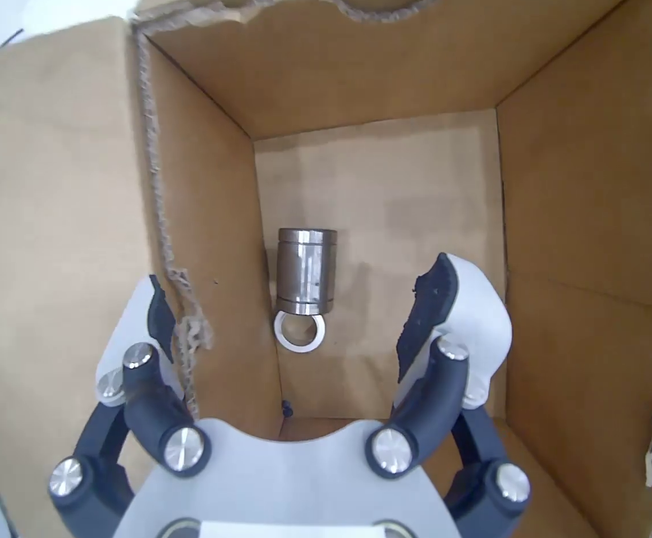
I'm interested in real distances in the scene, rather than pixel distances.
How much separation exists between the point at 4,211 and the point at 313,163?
212mm

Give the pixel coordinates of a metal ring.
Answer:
(299, 330)

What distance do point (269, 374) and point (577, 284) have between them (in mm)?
243

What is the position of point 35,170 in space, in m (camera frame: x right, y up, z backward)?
(-0.130, 0.044, -0.104)

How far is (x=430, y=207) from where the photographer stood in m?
0.25

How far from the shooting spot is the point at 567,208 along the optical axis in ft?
0.57

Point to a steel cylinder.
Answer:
(308, 279)

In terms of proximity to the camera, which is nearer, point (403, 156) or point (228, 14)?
point (228, 14)

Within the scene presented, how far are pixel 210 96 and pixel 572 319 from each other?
274 millimetres

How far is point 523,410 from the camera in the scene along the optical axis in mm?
240

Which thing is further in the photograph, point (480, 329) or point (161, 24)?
point (161, 24)

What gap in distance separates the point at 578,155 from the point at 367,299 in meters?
0.18

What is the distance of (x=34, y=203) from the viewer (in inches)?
4.16

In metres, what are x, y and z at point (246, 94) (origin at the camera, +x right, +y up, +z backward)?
(-0.053, 0.114, -0.170)

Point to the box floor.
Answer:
(378, 209)

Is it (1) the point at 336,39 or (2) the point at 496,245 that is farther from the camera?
(2) the point at 496,245

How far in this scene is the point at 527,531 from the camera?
16.6cm

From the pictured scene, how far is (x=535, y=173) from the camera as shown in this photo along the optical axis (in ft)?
0.66

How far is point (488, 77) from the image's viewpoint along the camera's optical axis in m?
0.18

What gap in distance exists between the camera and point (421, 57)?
0.506 ft
